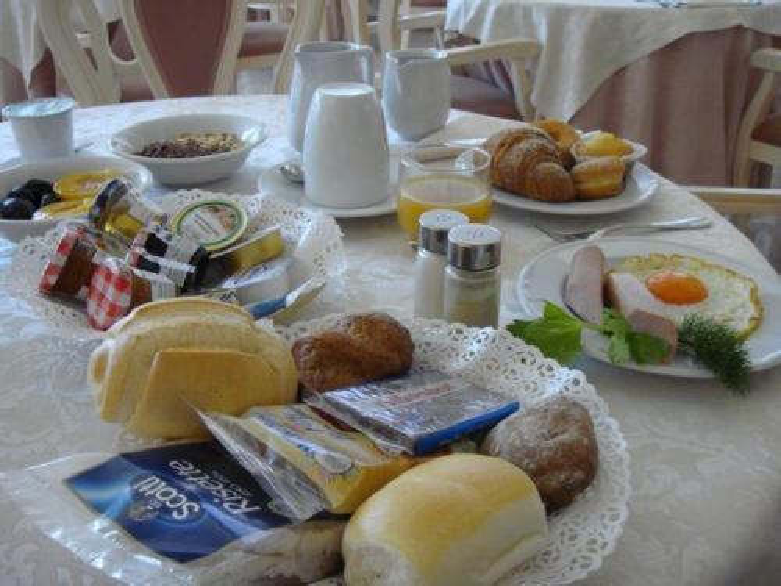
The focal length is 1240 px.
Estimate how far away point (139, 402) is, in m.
0.643
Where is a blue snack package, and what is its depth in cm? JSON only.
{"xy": [178, 499], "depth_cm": 57.3}
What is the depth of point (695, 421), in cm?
72.7
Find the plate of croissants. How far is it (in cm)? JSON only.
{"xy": [567, 169], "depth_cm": 107.7}
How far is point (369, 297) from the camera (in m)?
0.883
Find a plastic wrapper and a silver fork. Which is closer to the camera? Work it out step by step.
Plastic wrapper: pixel (306, 458), depth: about 58.3 cm
Silver fork: pixel (625, 227), depth: about 99.5 cm
Compare the depths: 58.3 < 99.5
Closer to the camera: plastic wrapper
